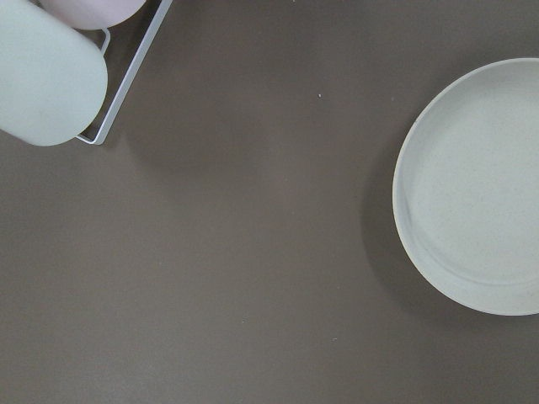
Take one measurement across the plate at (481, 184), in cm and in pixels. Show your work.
Real span ~ 19.1 cm
Edge pixels: (465, 75), (465, 305)
Span in pixels = 305 - 75 = 230 px
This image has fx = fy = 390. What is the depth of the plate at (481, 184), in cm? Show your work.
Distance from the camera = focal length * real span / span in pixels = 390 * 19.1 / 230 = 32.4 cm
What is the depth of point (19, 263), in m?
0.351
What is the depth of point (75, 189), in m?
0.344
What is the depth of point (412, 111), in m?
0.334
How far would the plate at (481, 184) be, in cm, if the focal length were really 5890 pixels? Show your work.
Distance from the camera = focal length * real span / span in pixels = 5890 * 19.1 / 230 = 489.1 cm
